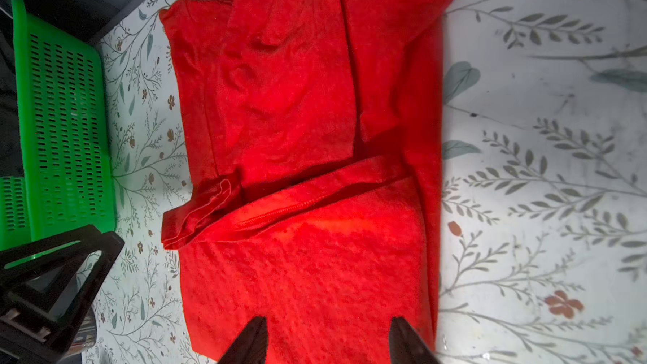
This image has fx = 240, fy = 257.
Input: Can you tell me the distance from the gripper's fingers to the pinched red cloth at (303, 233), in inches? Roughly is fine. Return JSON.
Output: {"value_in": 4}
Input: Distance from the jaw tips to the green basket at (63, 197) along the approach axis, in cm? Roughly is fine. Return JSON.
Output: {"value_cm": 24}
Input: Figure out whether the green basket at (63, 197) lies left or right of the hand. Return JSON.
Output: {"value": "left"}
